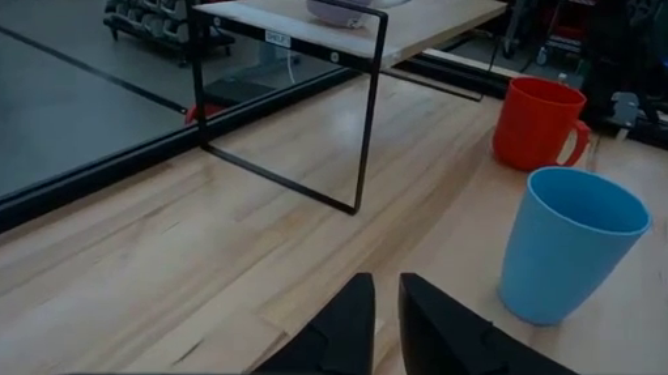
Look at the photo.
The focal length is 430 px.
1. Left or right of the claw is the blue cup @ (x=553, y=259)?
right
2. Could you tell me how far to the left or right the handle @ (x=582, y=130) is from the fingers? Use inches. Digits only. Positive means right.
+9.2
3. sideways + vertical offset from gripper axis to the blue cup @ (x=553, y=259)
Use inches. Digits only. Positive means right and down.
+4.7, +2.3
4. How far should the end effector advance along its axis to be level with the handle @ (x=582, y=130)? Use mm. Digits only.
359
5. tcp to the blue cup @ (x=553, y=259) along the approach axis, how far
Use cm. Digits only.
15.1
